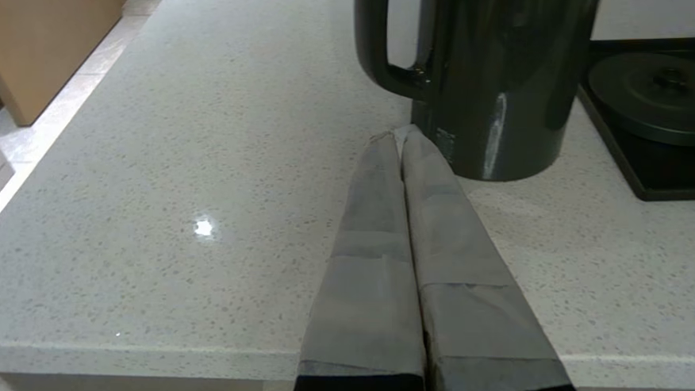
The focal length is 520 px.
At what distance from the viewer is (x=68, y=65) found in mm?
2549

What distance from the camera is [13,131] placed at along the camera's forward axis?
7.363 ft

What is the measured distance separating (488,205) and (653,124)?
18.4cm

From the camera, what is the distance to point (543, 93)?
0.394 meters

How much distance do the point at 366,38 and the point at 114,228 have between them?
26.2 cm

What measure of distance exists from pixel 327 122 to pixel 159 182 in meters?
0.174

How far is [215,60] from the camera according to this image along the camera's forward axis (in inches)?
24.99

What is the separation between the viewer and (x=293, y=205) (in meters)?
0.447

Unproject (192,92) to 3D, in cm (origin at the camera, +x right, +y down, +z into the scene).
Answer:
(-17.7, -11.7, 58.5)

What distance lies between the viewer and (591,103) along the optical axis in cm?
51.0

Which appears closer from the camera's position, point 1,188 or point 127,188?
point 127,188

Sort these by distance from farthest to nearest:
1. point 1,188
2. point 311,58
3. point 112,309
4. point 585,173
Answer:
1. point 1,188
2. point 311,58
3. point 585,173
4. point 112,309

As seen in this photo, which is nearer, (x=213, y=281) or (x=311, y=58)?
(x=213, y=281)

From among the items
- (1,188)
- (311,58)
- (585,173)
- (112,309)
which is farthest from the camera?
(1,188)

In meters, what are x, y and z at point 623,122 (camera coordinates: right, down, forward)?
(0.262, -0.069, 0.486)

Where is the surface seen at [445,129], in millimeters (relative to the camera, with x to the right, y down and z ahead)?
(82, -56, 436)

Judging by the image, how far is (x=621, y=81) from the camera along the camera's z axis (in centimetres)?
51.8

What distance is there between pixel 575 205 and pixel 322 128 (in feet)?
0.812

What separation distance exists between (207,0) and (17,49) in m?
1.840

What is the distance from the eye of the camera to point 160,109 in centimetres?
56.2

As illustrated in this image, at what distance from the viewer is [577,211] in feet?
1.392

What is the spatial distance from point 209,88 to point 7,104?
6.711ft

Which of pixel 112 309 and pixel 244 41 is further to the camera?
pixel 244 41
